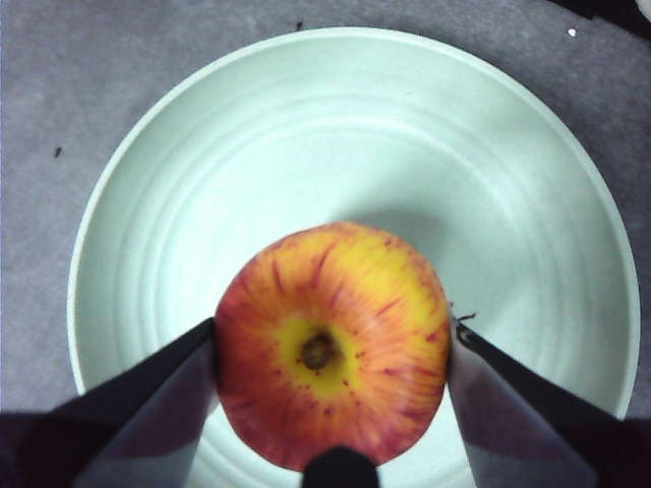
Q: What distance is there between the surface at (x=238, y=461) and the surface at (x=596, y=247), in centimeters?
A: Somewhere around 15.5 cm.
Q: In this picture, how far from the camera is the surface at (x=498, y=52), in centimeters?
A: The surface at (x=498, y=52) sits about 17.9 cm away.
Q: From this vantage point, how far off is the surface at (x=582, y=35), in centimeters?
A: I'd say 17.4 cm.
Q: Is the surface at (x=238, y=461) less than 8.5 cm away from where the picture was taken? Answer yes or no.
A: No
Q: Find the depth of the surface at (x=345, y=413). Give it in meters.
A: It's roughly 0.110 m from the lens.
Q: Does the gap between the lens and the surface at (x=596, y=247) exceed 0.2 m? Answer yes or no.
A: No
